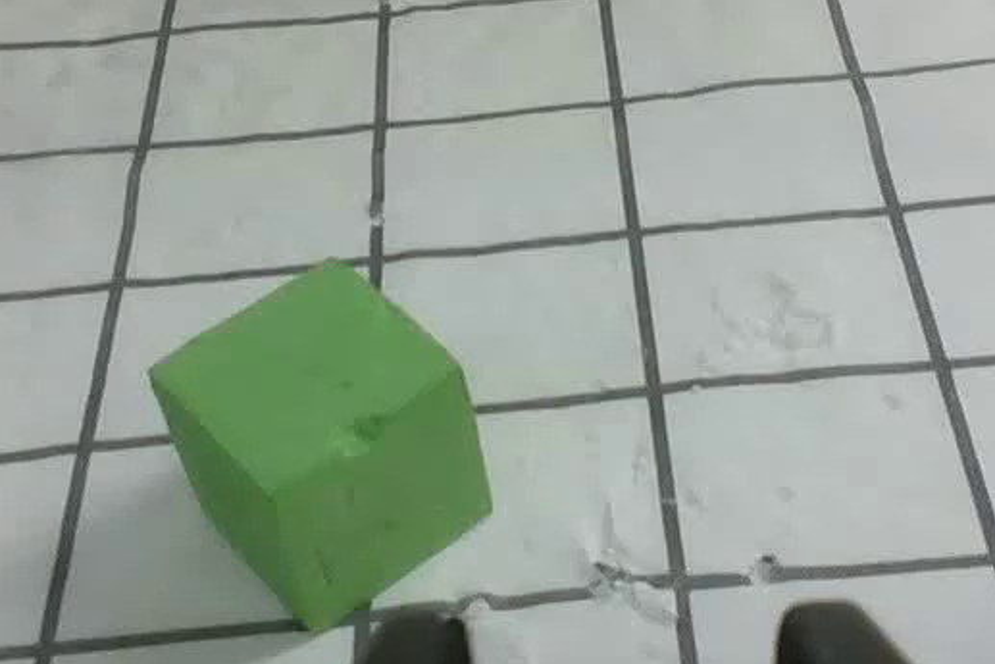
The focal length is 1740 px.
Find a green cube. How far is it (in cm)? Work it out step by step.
Position in the image: (324, 441)
Endpoints: (238, 312), (423, 563)
Size in pixels = √((423 - 238)² + (563 - 312)²) = 312 px
Actual size ≈ 4.7 cm
Distance = focal length × actual size / size in pixels = 1740 × 4.7 / 312 = 26.2 cm
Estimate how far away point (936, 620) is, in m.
0.252
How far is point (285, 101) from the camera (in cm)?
35.7
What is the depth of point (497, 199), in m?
0.328
